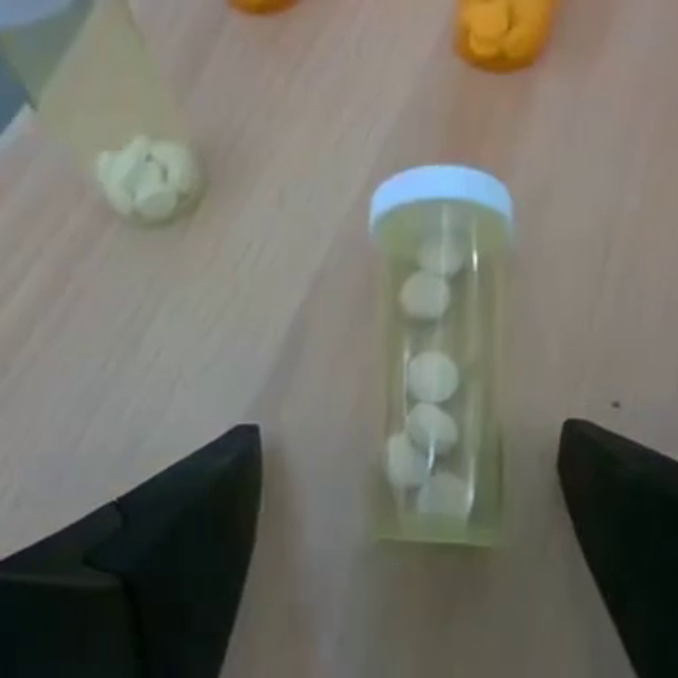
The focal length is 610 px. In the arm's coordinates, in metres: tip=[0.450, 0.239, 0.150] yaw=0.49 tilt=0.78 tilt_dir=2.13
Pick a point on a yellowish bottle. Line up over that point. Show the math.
Yellowish bottle: at (443, 226)
Going straight down, the gripper lands at: (411, 451)
Gap right in the picture ≈ 0.008 m
Gap up in the picture ≈ 0.038 m
Picture right, in the arm's axes = (cos(yaw), sin(yaw)) = (cos(0.49), sin(0.49)) = (0.882, 0.471)
Picture up, in the arm's axes = (-sin(yaw), cos(yaw)) = (-0.471, 0.882)
Move = gap right * picture right + gap up * picture up = 0.008 * (0.882, 0.471) + 0.038 * (-0.471, 0.882) = (-0.011, 0.037) m
Goal = tip + move = (0.450, 0.239) + (-0.011, 0.037) = (0.439, 0.276) m
Distance to move = sqrt((-0.011)^2 + 0.037^2) = 0.039 m
Lined up to begin with (within 0.02 m)? 0.039 >= 0.02, so no
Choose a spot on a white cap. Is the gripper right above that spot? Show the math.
White cap: at (434, 181)
Going straight down, the gripper lands at: (411, 451)
Gap right in the picture ≈ 0.006 m
Gap up in the picture ≈ 0.042 m
Picture right, in the arm's axes = (cos(yaw), sin(yaw)) = (cos(0.49), sin(0.49)) = (0.882, 0.471)
Picture up, in the arm's axes = (-sin(yaw), cos(yaw)) = (-0.471, 0.882)
Move = gap right * picture right + gap up * picture up = 0.006 * (0.882, 0.471) + 0.042 * (-0.471, 0.882) = (-0.014, 0.040) m
Goal = tip + move = (0.450, 0.239) + (-0.014, 0.040) = (0.436, 0.279) m
Distance to move = sqrt((-0.014)^2 + 0.040^2) = 0.042 m
Lined up (within 0.02 m)? 0.042 >= 0.02, so no
